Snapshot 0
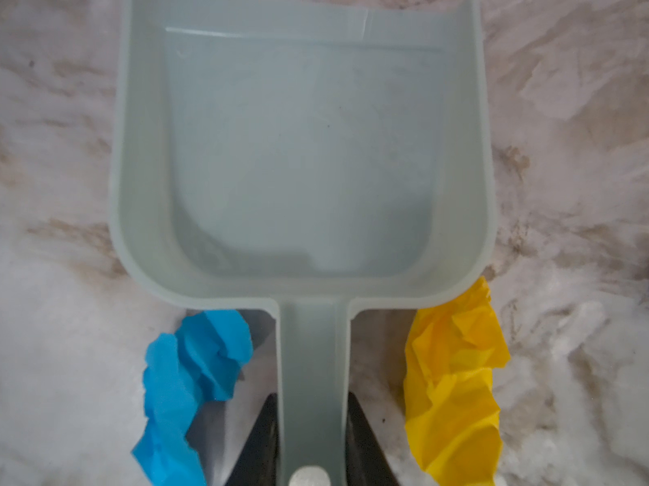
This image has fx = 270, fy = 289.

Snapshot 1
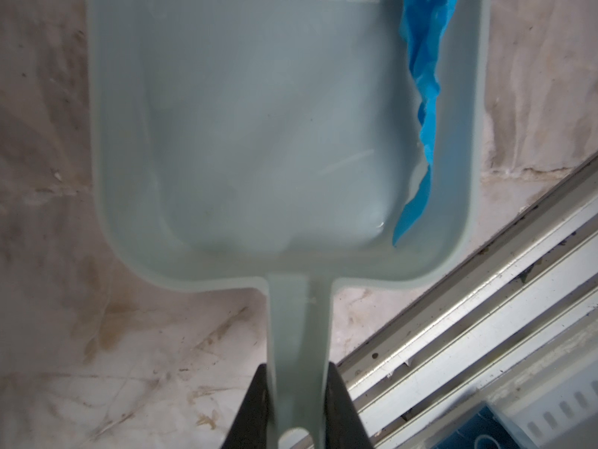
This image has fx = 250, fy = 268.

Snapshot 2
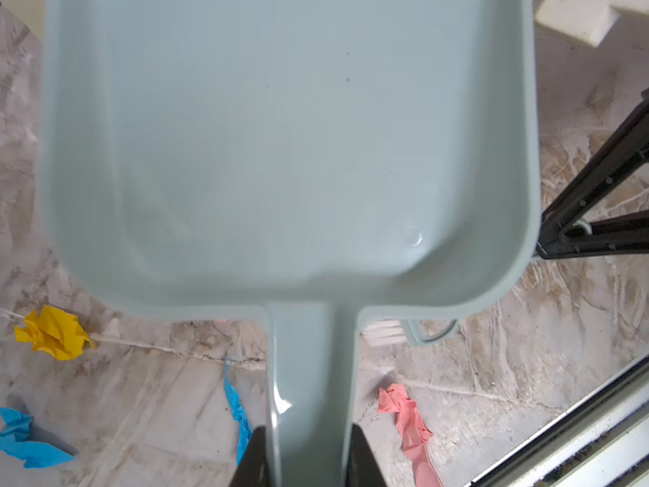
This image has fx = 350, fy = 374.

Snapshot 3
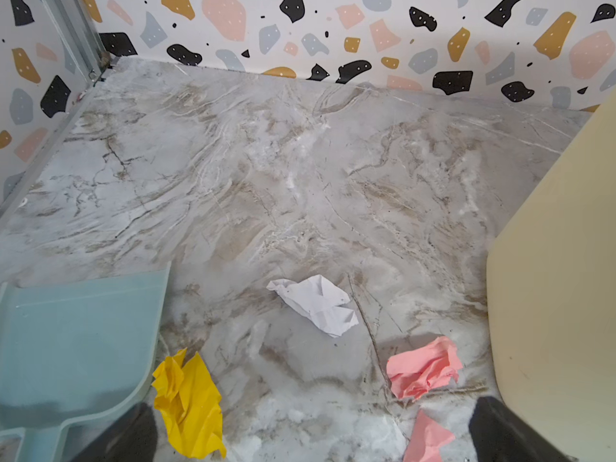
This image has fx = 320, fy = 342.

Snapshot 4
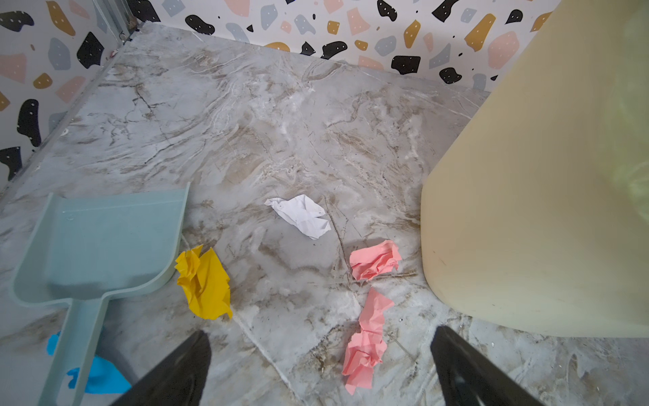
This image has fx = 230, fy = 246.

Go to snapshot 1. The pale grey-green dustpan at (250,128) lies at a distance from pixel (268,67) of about twenty-two millimetres.
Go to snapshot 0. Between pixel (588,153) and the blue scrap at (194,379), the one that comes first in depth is the blue scrap at (194,379).
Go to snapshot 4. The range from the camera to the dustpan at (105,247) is two hundred twenty-six millimetres.
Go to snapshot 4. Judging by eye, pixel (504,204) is one hundred sixty millimetres from the camera.
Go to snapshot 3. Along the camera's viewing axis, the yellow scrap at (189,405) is two hundred thirty millimetres out.
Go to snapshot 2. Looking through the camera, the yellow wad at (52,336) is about three hundred twenty-four millimetres away.
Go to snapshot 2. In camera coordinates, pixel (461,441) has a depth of three hundred five millimetres.
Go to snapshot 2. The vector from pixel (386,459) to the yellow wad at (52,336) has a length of three hundred thirty-two millimetres.
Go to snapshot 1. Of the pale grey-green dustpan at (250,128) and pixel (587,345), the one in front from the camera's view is the pale grey-green dustpan at (250,128).
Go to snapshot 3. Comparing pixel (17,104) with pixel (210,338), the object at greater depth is pixel (17,104).
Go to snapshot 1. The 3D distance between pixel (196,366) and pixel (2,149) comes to one hundred twenty-five millimetres.
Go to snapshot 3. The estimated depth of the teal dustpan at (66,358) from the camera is two hundred forty-seven millimetres.
